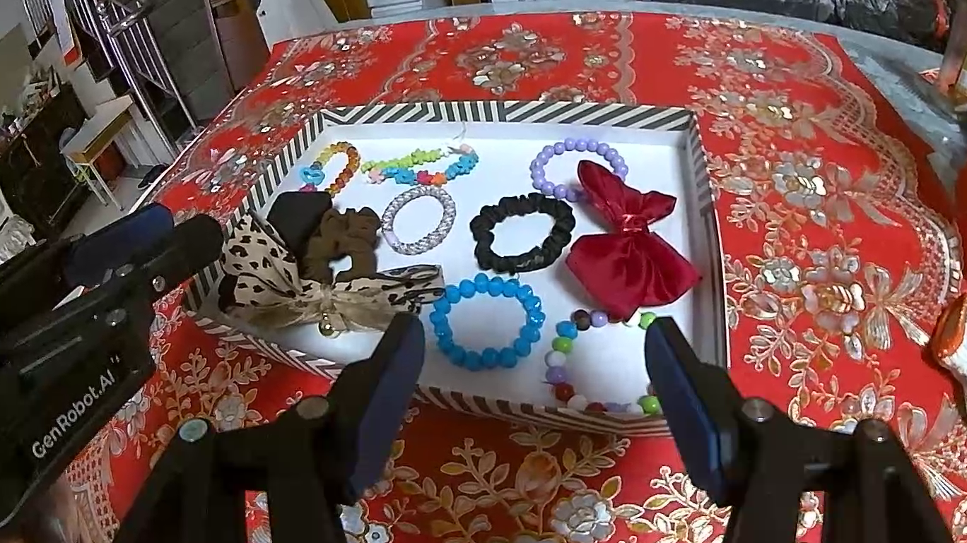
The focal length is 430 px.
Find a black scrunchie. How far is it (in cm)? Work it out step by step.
Pixel: (536, 258)
Endpoints: (476, 242), (575, 224)
Span in the image = √((575 − 476)² + (242 − 224)²) = 101 px
Physical span ≈ 6.4 cm
Distance = focal length × physical span ÷ span in the image = 430 × 6.4 ÷ 101 = 27.2 cm
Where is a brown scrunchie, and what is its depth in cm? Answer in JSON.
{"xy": [347, 232], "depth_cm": 27.4}
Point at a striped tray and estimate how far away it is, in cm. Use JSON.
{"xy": [665, 133], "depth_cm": 32.0}
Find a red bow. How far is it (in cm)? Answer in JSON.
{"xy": [630, 270], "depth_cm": 22.0}
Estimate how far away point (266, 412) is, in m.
0.204
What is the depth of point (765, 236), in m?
0.259
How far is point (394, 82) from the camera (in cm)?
47.0
